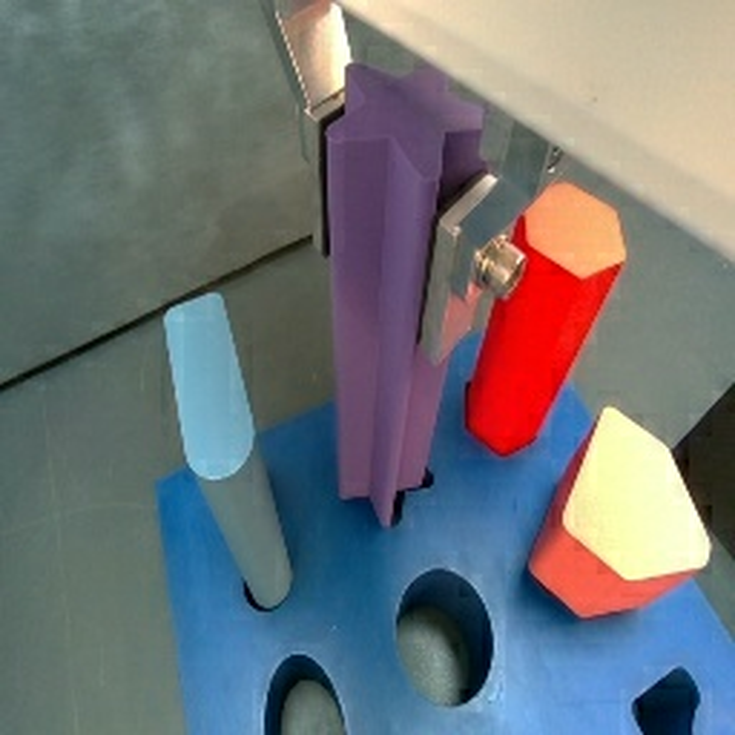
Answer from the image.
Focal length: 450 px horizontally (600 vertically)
Operator: how far is the light-blue cylinder at pixel (225, 432) from pixel (18, 598) in real life
Report lengths in cm.
Robot: 21.4
Operator: how far away is pixel (650, 93) from the camera in this shot
Report lengths in cm.
Robot: 6.0
Operator: Depth of the red peg at pixel (532, 334) from the viewer in cm?
Robot: 18.4
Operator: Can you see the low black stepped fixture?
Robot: No
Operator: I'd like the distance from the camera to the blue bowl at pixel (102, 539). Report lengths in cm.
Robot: Not found
Operator: At what distance from the camera does pixel (452, 612) appear in cm?
Robot: 24.0
